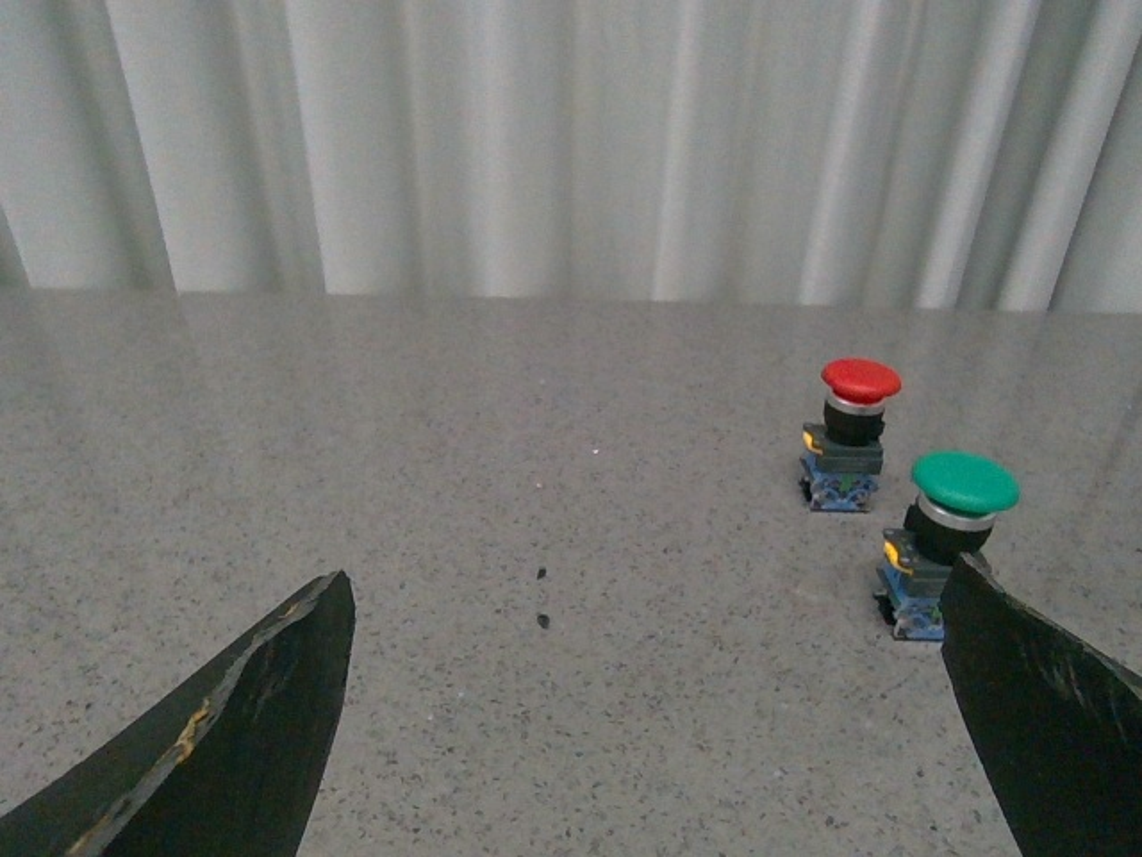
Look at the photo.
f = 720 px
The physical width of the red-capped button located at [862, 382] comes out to 36 mm.
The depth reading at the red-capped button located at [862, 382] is 350 mm.
